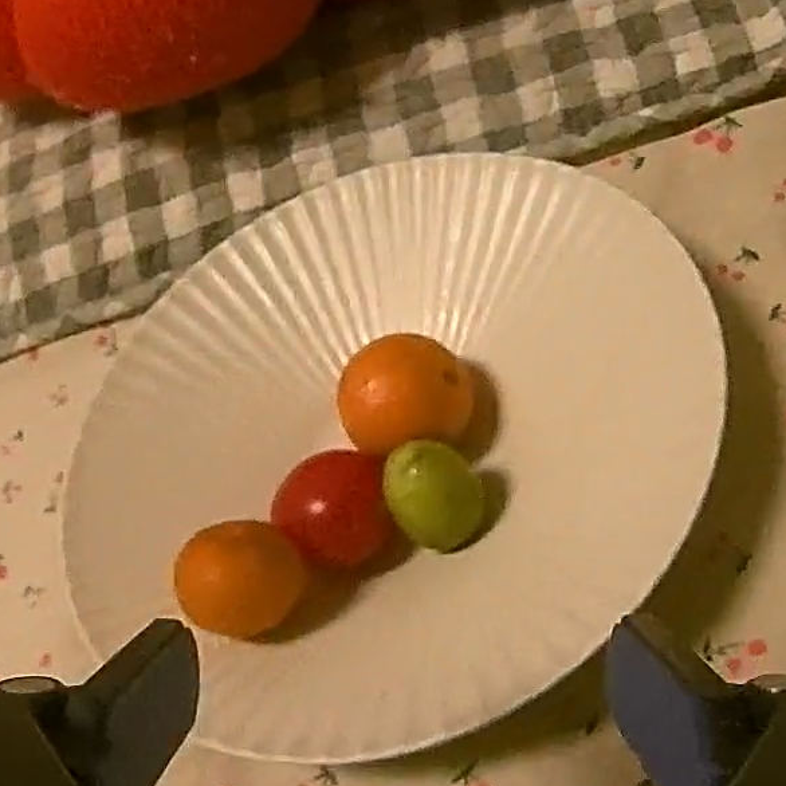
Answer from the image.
Q: The white plate at pixel (541, 272): which way does the tomato at pixel (333, 509) have to move to get there, right or left?
(A) right
(B) left
A: A
Q: If the robot picked up the orange fruit at pixel (236, 574), which horizontal direction would it need to carry it to reach the green fruit at pixel (437, 496)?
(A) left
(B) right
A: B
Q: Which vertical direction in the frame gets the white plate at pixel (541, 272) over to the green fruit at pixel (437, 496)?
(A) down
(B) up
A: A
Q: Estimate the width of the green fruit at pixel (437, 496): is it above 0.061 m?
(A) Yes
(B) No
A: B
Q: With respect to the tomato at pixel (333, 509), does the white plate at pixel (541, 272) appear down or up in the frame?
(A) down
(B) up
A: B
Q: with the orange fruit at pixel (236, 574) as reference, is the white plate at pixel (541, 272) up or down in the image
(A) up
(B) down
A: A
